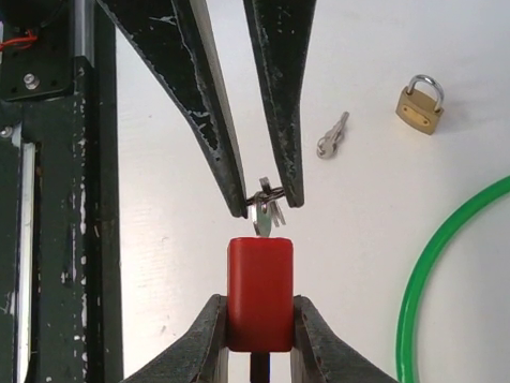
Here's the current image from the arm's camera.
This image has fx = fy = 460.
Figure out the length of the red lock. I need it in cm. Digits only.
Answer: 3.0
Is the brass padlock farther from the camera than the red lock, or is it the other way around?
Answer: brass padlock
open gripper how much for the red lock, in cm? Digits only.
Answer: 1.7
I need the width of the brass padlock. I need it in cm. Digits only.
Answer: 3.6
